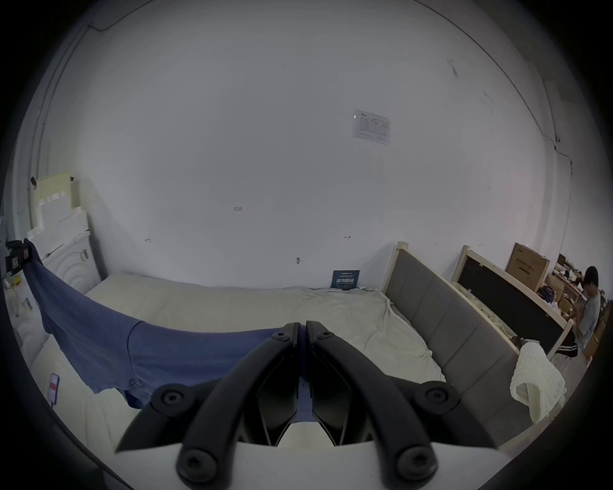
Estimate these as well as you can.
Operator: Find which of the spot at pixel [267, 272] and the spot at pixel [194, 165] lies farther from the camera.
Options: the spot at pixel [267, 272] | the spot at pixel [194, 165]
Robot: the spot at pixel [267, 272]
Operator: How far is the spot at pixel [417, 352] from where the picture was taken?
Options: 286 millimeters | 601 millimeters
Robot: 601 millimeters
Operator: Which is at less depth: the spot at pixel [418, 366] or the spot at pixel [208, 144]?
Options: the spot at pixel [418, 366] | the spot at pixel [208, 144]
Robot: the spot at pixel [418, 366]
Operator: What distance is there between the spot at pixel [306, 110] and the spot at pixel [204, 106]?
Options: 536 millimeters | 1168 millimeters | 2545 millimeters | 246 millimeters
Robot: 536 millimeters
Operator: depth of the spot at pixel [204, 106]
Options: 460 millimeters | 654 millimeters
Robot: 654 millimeters
